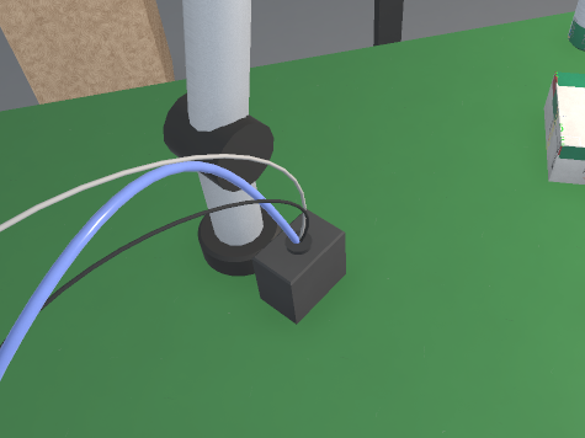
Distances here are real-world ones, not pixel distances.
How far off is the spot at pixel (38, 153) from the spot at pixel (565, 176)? roughly 696 mm
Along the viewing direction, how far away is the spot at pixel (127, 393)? I'd estimate 619 mm.
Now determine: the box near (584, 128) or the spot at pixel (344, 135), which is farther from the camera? The spot at pixel (344, 135), I'd say.
